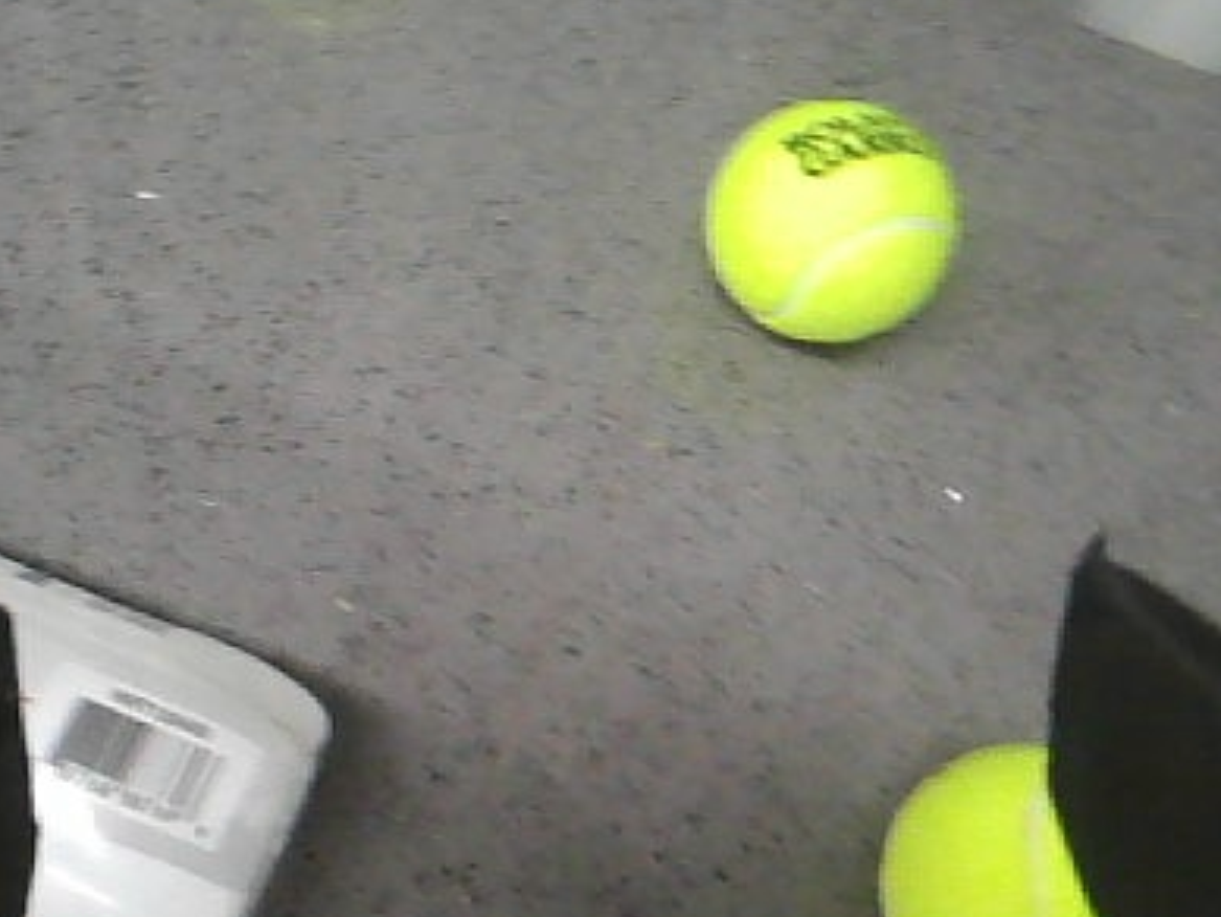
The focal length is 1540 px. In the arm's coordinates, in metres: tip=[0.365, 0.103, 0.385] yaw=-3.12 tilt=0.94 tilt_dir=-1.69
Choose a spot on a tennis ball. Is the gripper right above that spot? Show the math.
Tennis ball: pixel (830, 218)
Spot straight below the gripper: below the picture
Error right in the picture ≈ 0.119 m
Error up in the picture ≈ 0.194 m
Picture right, in the arm's axes = (cos(yaw), sin(yaw)) = (cos(-3.12), sin(-3.12)) = (-1.000, -0.022)
Picture up, in the arm's axes = (-sin(yaw), cos(yaw)) = (0.022, -1.000)
Move = error right × picture right + error up × picture up = 0.119 × (-1.000, -0.022) + 0.194 × (0.022, -1.000) = (-0.115, -0.197) m
Target = tip + move = (0.365, 0.103) + (-0.115, -0.197) = (0.250, -0.094) m
Length of the move = √((-0.115)² + (-0.197)²) = 0.228 m
Lined up (within 0.02 m)? 0.228 ≥ 0.02, so no
